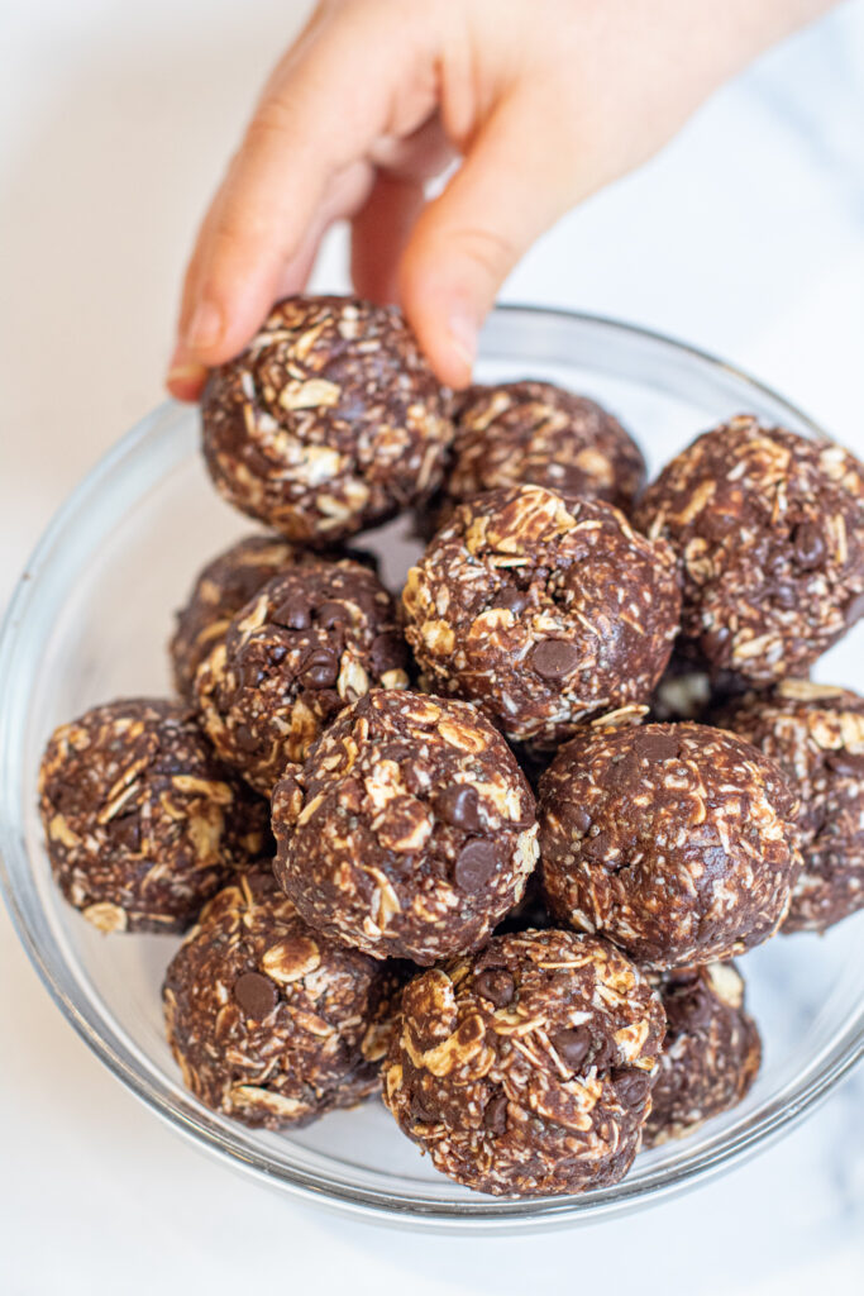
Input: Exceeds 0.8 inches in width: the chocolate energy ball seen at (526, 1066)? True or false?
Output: true
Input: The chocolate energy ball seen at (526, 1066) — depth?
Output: about 9.2 inches
